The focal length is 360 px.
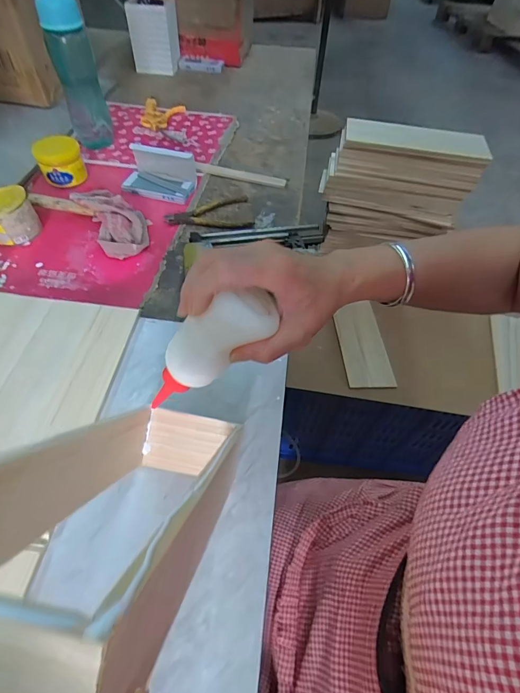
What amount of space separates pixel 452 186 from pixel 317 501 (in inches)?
26.43

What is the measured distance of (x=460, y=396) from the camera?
2.389 feet

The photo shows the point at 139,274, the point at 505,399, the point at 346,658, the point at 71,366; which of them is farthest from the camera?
the point at 139,274

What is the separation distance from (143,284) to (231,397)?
23.9 cm

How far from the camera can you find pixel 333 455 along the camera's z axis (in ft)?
3.30

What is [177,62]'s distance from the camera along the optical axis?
1.11 metres

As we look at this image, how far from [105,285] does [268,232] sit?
0.856 ft

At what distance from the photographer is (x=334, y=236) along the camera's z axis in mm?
865

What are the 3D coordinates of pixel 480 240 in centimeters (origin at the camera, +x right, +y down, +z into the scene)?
(20.3, -9.8, 33.6)

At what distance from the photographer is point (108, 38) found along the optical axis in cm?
117.8

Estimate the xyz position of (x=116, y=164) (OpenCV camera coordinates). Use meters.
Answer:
(-0.303, -0.384, 0.761)

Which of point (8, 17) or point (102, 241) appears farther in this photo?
point (8, 17)

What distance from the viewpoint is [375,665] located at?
0.889ft

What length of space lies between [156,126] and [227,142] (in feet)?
0.57

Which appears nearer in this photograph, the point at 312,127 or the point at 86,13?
the point at 86,13

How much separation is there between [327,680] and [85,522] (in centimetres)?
24.3

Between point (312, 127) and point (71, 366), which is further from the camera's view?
point (312, 127)

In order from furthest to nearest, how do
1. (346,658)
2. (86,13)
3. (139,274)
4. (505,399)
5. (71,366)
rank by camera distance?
(86,13)
(139,274)
(71,366)
(346,658)
(505,399)

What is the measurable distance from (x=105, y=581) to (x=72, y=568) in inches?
1.18

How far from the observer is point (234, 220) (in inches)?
24.83

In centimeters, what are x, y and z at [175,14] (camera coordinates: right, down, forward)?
(-25.2, -99.0, 107.5)

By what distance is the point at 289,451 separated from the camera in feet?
3.42

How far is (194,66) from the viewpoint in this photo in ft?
3.67
